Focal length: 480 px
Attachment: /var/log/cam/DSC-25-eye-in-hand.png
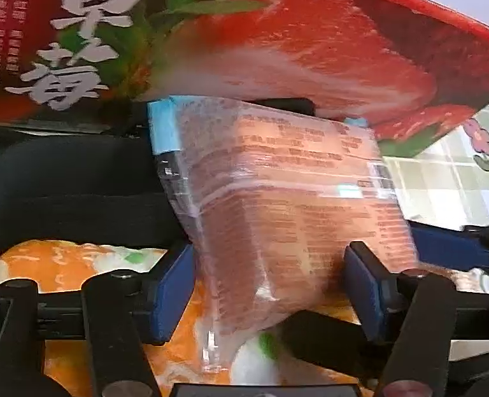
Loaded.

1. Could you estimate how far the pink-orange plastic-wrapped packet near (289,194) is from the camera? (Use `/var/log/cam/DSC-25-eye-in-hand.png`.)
around 165 millimetres
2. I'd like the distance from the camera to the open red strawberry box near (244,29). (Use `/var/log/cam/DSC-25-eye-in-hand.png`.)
around 168 millimetres
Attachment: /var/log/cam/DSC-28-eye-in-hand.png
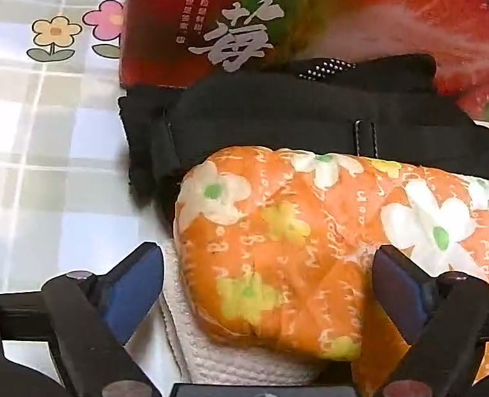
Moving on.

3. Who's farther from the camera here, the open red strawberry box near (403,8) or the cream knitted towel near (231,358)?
the open red strawberry box
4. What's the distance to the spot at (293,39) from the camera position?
around 232 millimetres
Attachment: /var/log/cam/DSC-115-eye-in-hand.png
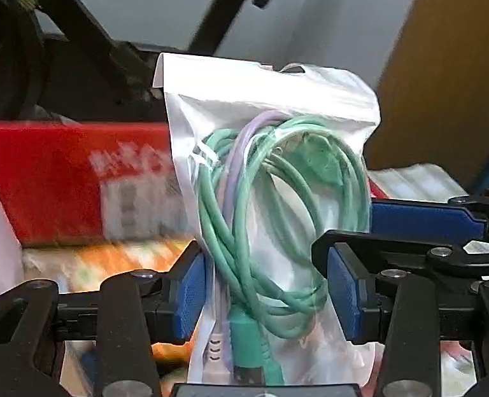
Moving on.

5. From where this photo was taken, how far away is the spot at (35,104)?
around 1023 millimetres
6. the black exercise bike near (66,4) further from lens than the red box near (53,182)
yes
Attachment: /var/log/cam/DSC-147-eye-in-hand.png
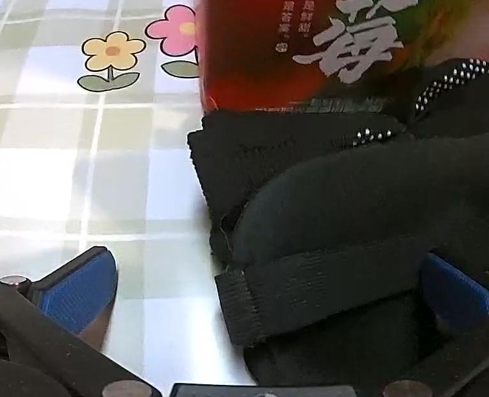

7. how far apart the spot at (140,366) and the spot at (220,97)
around 105 millimetres
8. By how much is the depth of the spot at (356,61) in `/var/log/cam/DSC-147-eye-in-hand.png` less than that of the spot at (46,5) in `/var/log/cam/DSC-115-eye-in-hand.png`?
707 millimetres
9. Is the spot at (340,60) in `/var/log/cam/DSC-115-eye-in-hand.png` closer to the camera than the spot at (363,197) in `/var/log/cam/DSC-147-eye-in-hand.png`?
no
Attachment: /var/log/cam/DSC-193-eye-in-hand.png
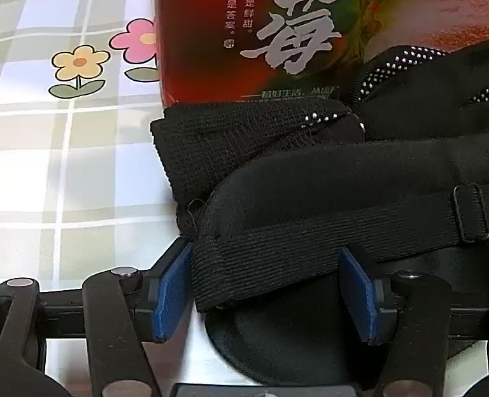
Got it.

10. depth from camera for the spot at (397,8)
around 181 millimetres
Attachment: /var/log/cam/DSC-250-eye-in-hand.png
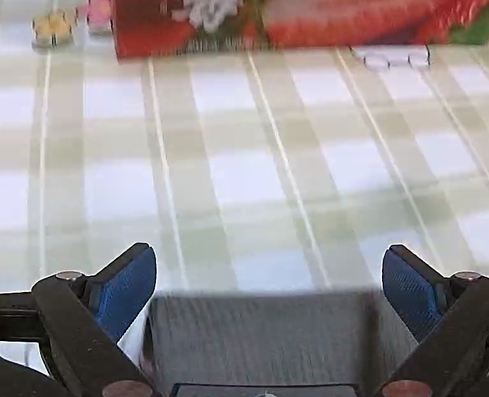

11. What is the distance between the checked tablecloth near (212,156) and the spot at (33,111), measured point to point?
around 107 millimetres
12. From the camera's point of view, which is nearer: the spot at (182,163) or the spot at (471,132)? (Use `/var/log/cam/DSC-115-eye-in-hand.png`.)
the spot at (182,163)
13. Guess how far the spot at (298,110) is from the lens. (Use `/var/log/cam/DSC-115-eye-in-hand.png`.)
around 174 millimetres
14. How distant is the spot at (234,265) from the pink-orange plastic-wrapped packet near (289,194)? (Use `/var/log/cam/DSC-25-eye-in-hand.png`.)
around 33 millimetres
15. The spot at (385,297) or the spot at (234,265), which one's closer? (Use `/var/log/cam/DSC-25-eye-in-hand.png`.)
the spot at (385,297)
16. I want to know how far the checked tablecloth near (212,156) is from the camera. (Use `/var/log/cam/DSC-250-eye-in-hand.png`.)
around 255 millimetres
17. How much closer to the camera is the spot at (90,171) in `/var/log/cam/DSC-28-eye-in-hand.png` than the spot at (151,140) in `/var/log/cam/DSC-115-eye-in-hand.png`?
139 millimetres
